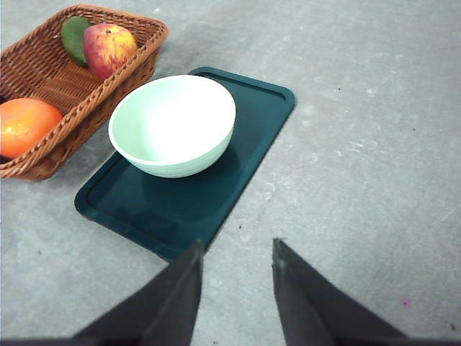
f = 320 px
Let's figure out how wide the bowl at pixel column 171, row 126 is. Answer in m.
0.128 m wide.

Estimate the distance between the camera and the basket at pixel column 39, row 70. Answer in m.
I'd say 0.474 m.

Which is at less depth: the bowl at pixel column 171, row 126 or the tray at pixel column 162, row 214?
the tray

